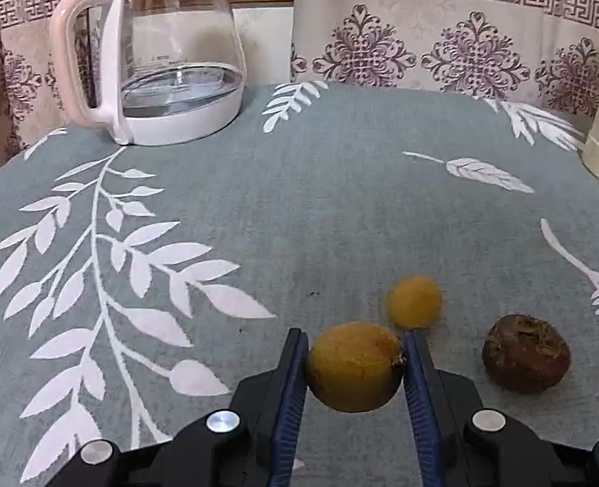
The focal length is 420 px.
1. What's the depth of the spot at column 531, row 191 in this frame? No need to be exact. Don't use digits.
thirty centimetres
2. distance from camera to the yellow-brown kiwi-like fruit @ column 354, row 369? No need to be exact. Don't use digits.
eleven centimetres
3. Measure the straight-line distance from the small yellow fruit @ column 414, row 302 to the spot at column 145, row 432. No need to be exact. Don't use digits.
thirteen centimetres
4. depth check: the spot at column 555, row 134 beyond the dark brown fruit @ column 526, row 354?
yes
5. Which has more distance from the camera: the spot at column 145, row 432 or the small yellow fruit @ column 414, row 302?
the small yellow fruit @ column 414, row 302
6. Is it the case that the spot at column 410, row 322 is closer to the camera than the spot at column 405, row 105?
yes
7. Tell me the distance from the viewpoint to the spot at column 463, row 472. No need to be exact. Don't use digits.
six centimetres
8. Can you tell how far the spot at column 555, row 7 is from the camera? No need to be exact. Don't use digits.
forty-three centimetres
